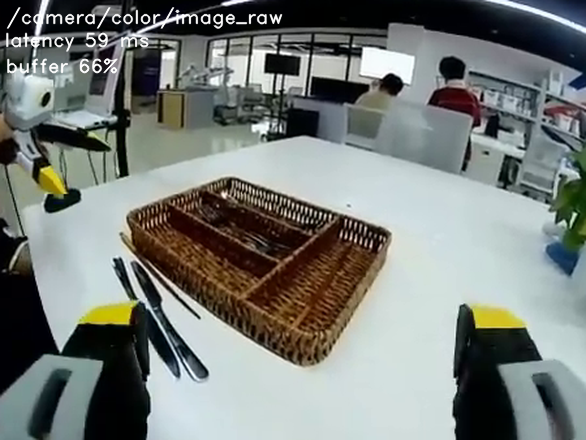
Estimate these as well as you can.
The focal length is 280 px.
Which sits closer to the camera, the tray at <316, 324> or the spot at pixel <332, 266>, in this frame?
The tray at <316, 324>
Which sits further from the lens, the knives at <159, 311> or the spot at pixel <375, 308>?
The spot at pixel <375, 308>
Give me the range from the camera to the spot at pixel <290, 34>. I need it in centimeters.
About 490.1 cm
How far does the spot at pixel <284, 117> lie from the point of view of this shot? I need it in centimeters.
About 494.5 cm
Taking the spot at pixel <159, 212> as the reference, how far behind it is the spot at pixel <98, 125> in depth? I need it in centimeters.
About 11.4 cm
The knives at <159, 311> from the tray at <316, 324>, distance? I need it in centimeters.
About 18.6 cm
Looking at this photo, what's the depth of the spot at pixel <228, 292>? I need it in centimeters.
About 27.5 cm
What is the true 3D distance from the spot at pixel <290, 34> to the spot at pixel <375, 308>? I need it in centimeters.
About 610.1 cm
